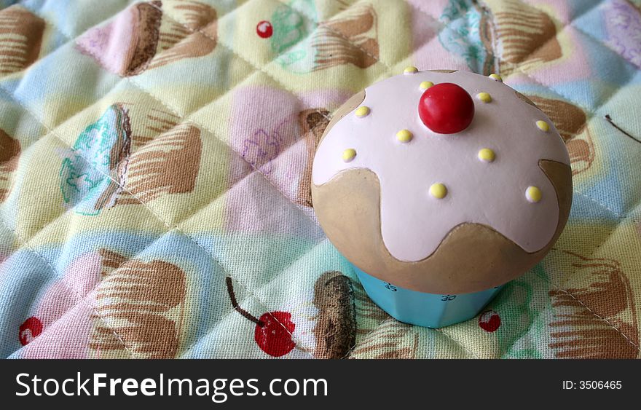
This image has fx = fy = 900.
* **estimated 3D distance, the ceramic cupcake figurine @ (441, 191) to the pink frosting icing @ (449, 165) (metres):** 0.009
* **the red cherry on top @ (446, 108) aperture needed (metres):** 0.017
* **the pink frosting icing aperture needed (metres):** 0.070
* **camera depth of the ceramic cupcake figurine (metres):** 0.262
